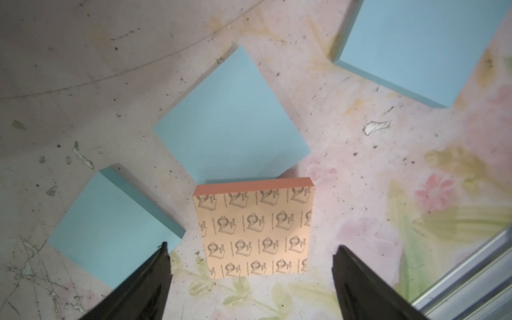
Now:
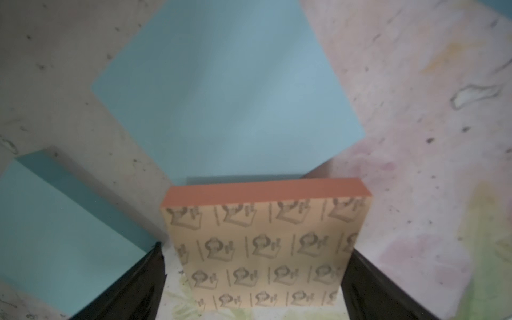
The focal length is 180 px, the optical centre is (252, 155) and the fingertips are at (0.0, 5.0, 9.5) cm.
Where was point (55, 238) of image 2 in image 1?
[113, 225]
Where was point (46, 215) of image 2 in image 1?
[111, 209]
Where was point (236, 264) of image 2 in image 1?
[237, 237]
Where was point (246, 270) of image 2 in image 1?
[243, 242]
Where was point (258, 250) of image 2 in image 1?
[250, 225]
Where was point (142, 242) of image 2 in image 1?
[172, 228]
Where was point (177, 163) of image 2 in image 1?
[199, 171]
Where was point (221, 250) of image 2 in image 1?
[227, 225]
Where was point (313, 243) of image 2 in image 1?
[285, 219]
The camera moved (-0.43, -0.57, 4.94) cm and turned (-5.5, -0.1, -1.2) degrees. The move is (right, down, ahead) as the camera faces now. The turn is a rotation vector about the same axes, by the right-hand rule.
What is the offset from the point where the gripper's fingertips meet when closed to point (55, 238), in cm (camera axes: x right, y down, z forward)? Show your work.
In image 1: (113, 225)
Lens distortion: small
Corrected for the turn = (113, 225) rotated by (5.5, 0.1, 1.2) degrees = (117, 203)
Parallax in x = 117 − 55 = 62 px
Pixels from centre = 117 − 252 = -135 px
Depth = (focal length × move right − pixels from centre × move ahead) ÷ parallax = (180 × (-0.43) − (-135) × 4.94) ÷ 62 = (-77.4 − (-666.9)) ÷ 62 = 589.5 ÷ 62 = 9.5 cm
Right of the camera ≈ -10.5 cm
Down from the camera ≈ 4.1 cm
Offset = (right, down, depth) − fingertips = (-10.5, 4.1, 9.5) − (0.0, 5.0, 9.5) = (-10.5, -0.9, 0.0) cm
Between the fingers? no
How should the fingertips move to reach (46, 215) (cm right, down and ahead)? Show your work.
In image 1: (111, 209)
Lens distortion: small
Corrected for the turn = (111, 209) rotated by (5.5, 0.1, 1.2) degrees = (114, 188)
Parallax in x = 114 − 46 = 68 px
Pixels from centre = 114 − 252 = -138 px
Depth = (focal length × move right − pixels from centre × move ahead) ÷ parallax = (180 × (-0.43) − (-138) × 4.94) ÷ 68 = (-77.4 − (-681.72)) ÷ 68 = 604.32 ÷ 68 = 8.9 cm
Right of the camera ≈ -10.2 cm
Down from the camera ≈ 2.8 cm
Offset = (right, down, depth) − fingertips = (-10.2, 2.8, 8.9) − (0.0, 5.0, 9.5) = (-10.2, -2.2, -0.6) cm
Between the fingers? no
